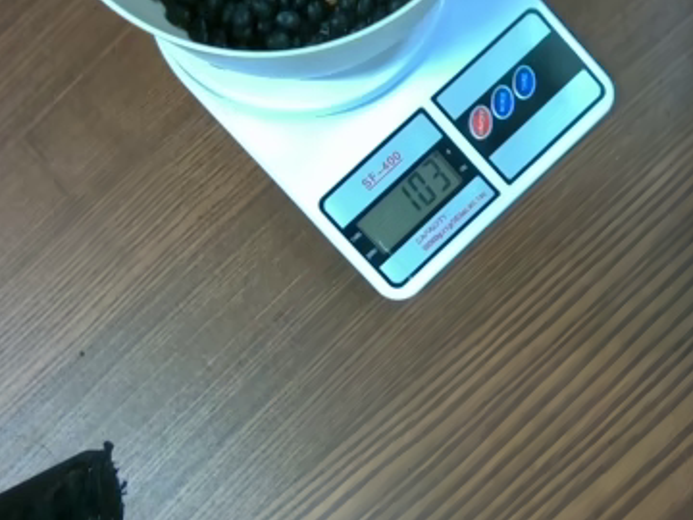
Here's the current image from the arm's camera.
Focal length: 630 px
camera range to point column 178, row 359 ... 317 mm.
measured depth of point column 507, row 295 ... 302 mm.
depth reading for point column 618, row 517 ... 288 mm.
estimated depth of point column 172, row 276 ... 321 mm.
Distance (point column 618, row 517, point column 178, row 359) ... 229 mm.
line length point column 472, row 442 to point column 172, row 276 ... 168 mm.
